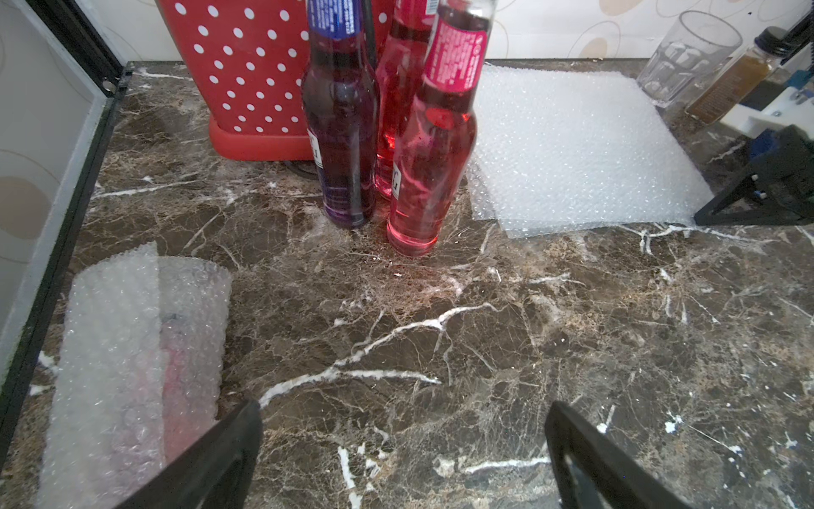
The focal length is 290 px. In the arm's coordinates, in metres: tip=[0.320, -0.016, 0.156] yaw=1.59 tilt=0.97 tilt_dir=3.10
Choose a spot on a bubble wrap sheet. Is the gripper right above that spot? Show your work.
Bubble wrap sheet: pixel (148, 304)
Where the gripper would land: (386, 418)
Gap right in the picture ≈ -0.162 m
Gap up in the picture ≈ 0.062 m
Picture right, in the arm's axes = (cos(yaw), sin(yaw)) = (cos(1.59), sin(1.59)) = (-0.019, 1.000)
Picture up, in the arm's axes = (-sin(yaw), cos(yaw)) = (-1.000, -0.019)
Move = gap right × picture right + gap up × picture up = -0.162 × (-0.019, 1.000) + 0.062 × (-1.000, -0.019) = (-0.059, -0.163) m
Target = tip + move = (0.320, -0.016) + (-0.059, -0.163) = (0.261, -0.179) m
Length of the move = √((-0.059)² + (-0.163)²) = 0.173 m
Lined up (within 0.02 m)? 0.173 ≥ 0.02, so no
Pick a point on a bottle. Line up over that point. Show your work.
Bottle: pixel (340, 90)
Where the gripper would land: (386, 418)
Gap right in the picture ≈ -0.039 m
Gap up in the picture ≈ 0.166 m
Picture right, in the arm's axes = (cos(yaw), sin(yaw)) = (cos(1.59), sin(1.59)) = (-0.019, 1.000)
Picture up, in the arm's axes = (-sin(yaw), cos(yaw)) = (-1.000, -0.019)
Move = gap right × picture right + gap up × picture up = -0.039 × (-0.019, 1.000) + 0.166 × (-1.000, -0.019) = (-0.165, -0.042) m
Target = tip + move = (0.320, -0.016) + (-0.165, -0.042) = (0.155, -0.058) m
Length of the move = √((-0.165)² + (-0.042)²) = 0.170 m
Lined up already (within 0.02 m)? 0.170 ≥ 0.02, so no
